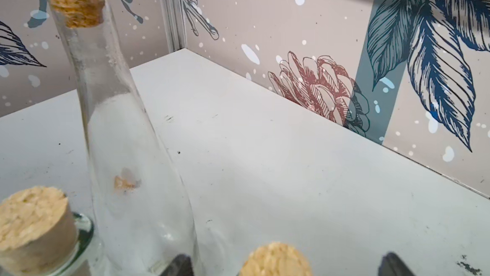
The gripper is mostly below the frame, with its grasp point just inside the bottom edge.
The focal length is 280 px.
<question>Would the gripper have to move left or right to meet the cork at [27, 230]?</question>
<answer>Left.</answer>
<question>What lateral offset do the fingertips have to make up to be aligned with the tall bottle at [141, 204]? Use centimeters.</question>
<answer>Left: 10.7 centimeters.</answer>
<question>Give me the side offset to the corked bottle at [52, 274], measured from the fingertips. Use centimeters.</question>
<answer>Left: 7.7 centimeters.</answer>
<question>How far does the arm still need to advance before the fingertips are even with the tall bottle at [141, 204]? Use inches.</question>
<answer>About 3.6 inches.</answer>
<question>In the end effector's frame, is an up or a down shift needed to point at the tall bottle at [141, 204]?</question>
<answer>Down.</answer>
